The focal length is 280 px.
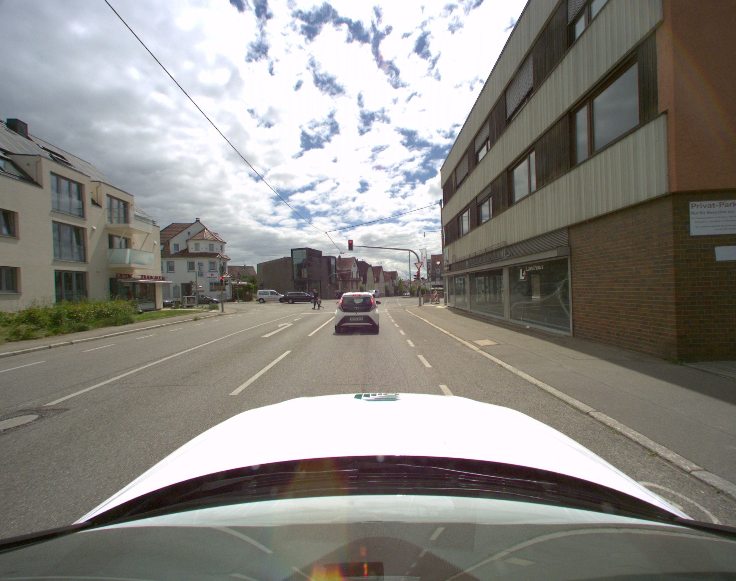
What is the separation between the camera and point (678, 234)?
4.91m

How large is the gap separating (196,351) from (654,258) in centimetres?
1060

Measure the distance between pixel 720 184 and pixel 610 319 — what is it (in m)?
2.96

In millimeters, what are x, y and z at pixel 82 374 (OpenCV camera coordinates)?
(-5806, 1687, 5504)

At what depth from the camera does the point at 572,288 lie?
24.6 ft

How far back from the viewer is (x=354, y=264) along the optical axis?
75961 millimetres

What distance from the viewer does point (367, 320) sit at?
31.6 feet

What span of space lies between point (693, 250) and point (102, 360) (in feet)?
42.1

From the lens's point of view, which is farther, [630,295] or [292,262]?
[292,262]

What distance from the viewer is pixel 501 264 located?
1100 centimetres

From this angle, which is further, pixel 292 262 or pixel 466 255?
pixel 292 262

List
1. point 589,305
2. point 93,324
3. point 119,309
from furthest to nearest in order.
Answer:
1. point 119,309
2. point 93,324
3. point 589,305

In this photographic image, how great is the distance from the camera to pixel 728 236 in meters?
4.90

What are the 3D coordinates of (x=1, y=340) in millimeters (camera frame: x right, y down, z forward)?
(-12211, 1679, 9047)

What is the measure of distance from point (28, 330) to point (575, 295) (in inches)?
720

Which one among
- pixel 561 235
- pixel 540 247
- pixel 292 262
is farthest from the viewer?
pixel 292 262

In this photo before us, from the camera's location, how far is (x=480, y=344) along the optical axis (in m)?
7.39

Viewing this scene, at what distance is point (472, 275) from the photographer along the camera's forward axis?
16029 mm

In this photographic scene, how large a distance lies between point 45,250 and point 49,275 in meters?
1.32

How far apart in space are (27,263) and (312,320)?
14.9 meters

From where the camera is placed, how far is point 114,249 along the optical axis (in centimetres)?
1911

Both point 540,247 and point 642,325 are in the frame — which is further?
point 540,247

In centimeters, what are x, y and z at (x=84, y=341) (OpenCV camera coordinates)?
(-1053, 191, 1005)
